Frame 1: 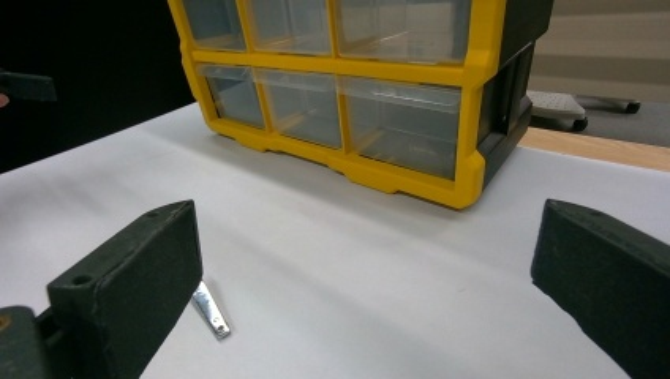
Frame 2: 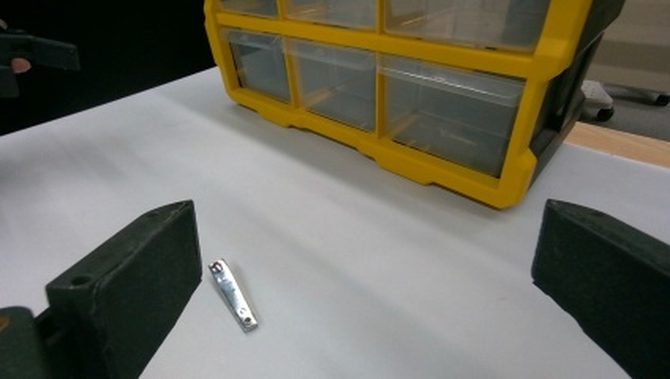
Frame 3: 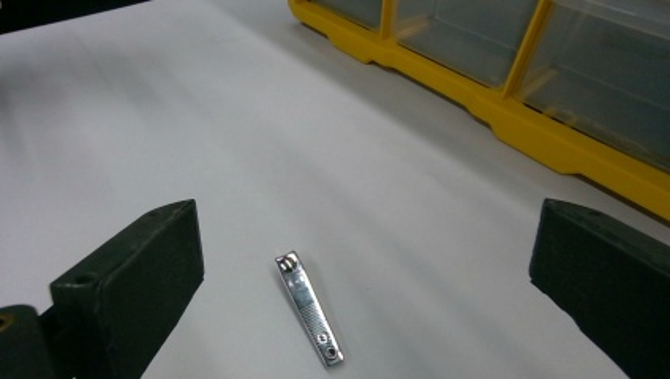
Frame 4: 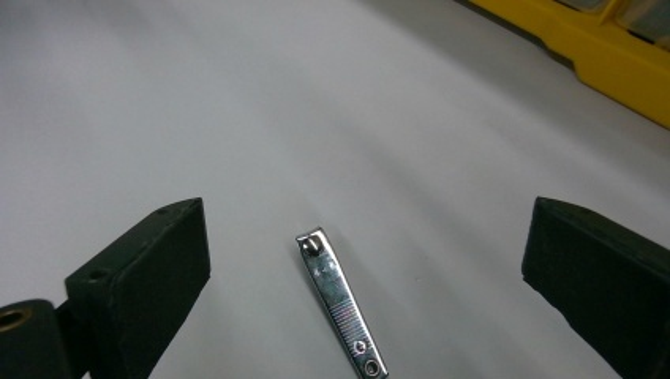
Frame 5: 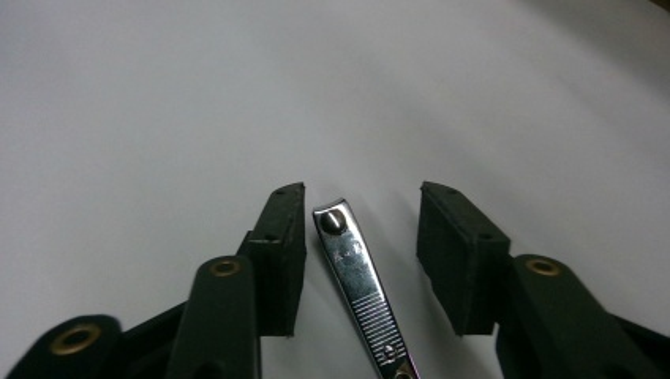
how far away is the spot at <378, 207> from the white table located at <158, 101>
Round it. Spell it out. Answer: Ten centimetres.
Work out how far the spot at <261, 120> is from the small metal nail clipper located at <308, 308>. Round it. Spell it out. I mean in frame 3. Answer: Sixteen centimetres.
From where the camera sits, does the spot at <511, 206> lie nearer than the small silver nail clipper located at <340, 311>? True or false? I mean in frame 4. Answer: False.
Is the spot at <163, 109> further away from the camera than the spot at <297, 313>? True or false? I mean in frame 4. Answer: True.
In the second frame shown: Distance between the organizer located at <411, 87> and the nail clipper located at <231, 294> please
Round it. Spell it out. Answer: Twenty-one centimetres.
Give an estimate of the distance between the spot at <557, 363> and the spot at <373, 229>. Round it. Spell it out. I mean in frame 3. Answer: Ten centimetres.
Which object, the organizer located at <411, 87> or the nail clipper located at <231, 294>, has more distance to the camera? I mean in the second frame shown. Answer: The organizer.
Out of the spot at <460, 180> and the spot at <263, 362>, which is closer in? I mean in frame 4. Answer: The spot at <263, 362>.
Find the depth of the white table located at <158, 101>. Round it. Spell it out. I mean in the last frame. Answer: Fourteen centimetres.
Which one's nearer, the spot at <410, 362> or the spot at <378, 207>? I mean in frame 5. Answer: The spot at <410, 362>.
